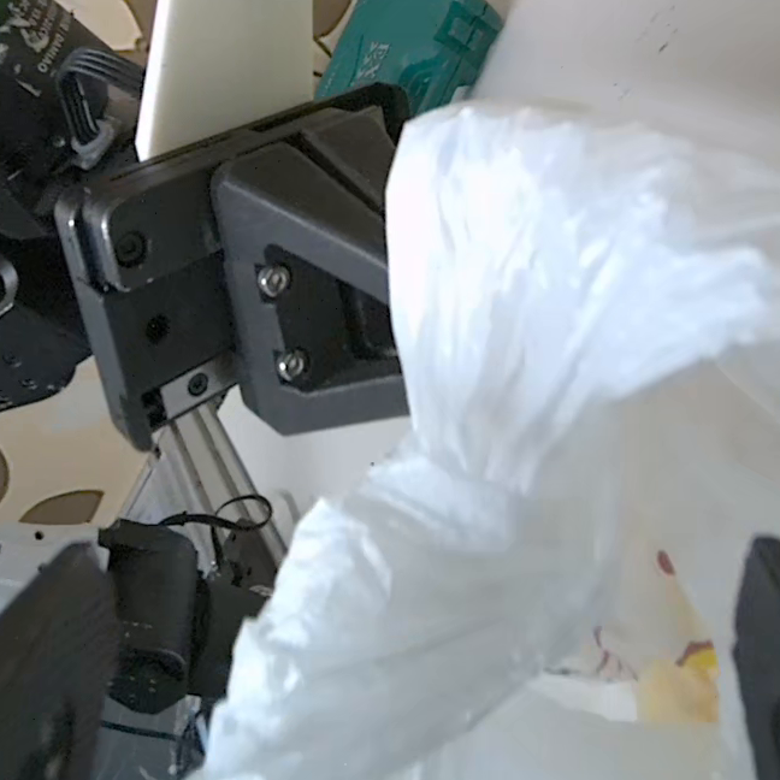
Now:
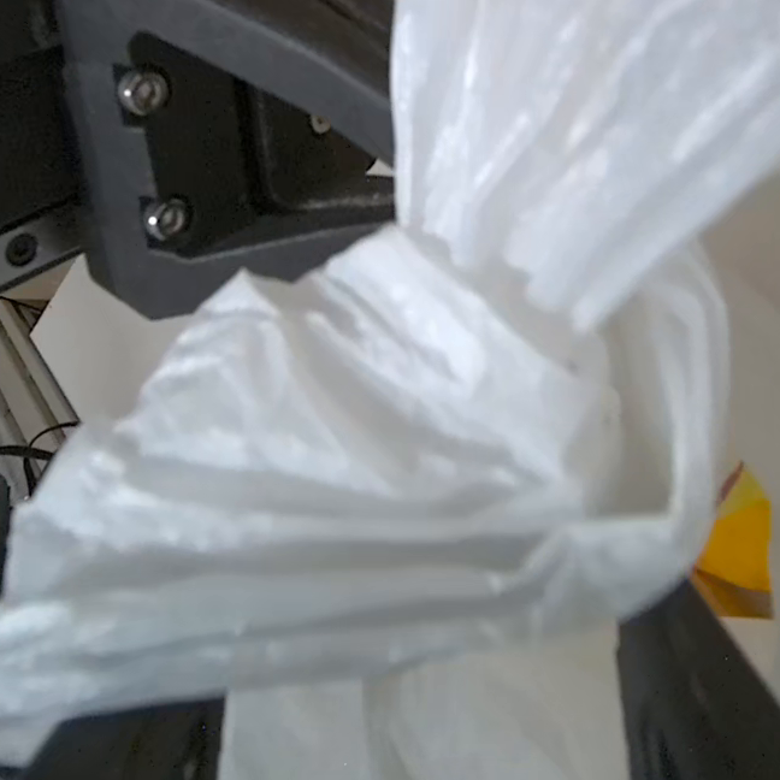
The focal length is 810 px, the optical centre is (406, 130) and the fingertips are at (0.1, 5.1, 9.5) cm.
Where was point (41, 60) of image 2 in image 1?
[210, 259]
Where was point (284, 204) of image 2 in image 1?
[374, 350]
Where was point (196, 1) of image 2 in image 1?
[304, 226]
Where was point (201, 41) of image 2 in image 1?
[308, 251]
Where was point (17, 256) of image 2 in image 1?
[195, 389]
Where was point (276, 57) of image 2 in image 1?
[354, 262]
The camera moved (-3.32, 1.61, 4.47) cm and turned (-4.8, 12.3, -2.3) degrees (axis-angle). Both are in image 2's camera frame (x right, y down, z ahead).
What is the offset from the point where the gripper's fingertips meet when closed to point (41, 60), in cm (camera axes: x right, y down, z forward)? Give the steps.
Match in image 1: (210, 259)
Lens distortion: small, but non-square pixels can throw off triangulation
Depth ≈ 13.6 cm
Right of the camera = (x - centre x) · depth / focal length = (41 - 406) · 13.6 / 810 = -6.1 cm
Down from the camera = (y - centre y) · depth / focal length = (60 - 130) · 13.6 / 810 = -1.2 cm
Offset = (right, down, depth) - fingertips = (-6.1, -1.2, 13.6) - (0.1, 5.1, 9.5) = (-6.2, -6.3, 4.1) cm
Between the fingers? no
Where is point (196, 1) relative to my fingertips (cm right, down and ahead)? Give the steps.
Match in image 1: (304, 226)
Lens distortion: small, but non-square pixels can throw off triangulation
Depth ≈ 11.7 cm
Right of the camera ≈ -3.0 cm
Down from the camera ≈ -1.7 cm
Offset = (right, down, depth) - fingertips = (-3.0, -1.7, 11.7) - (0.1, 5.1, 9.5) = (-3.1, -6.8, 2.2) cm
Between the fingers? no
